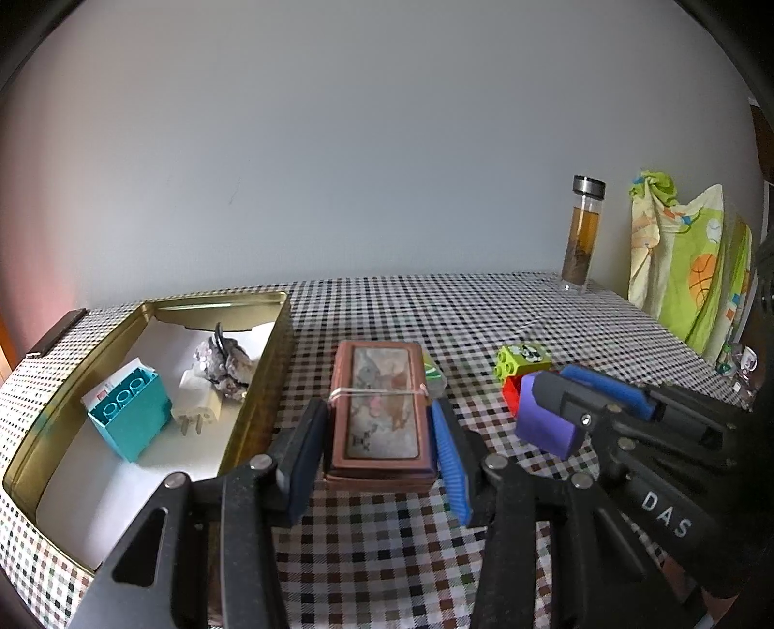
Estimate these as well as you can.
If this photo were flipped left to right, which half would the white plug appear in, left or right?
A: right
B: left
A
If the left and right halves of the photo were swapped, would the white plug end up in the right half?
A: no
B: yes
B
